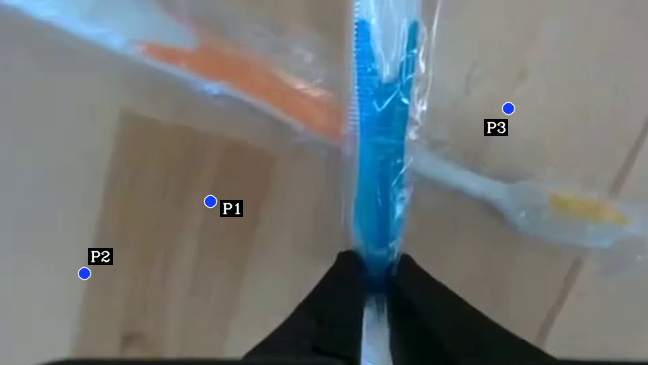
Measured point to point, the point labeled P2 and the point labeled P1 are 3.7cm apart.
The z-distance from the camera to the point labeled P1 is 10.8cm.
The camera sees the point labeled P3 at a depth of 11.1cm.
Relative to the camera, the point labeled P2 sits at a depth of 10.8cm.
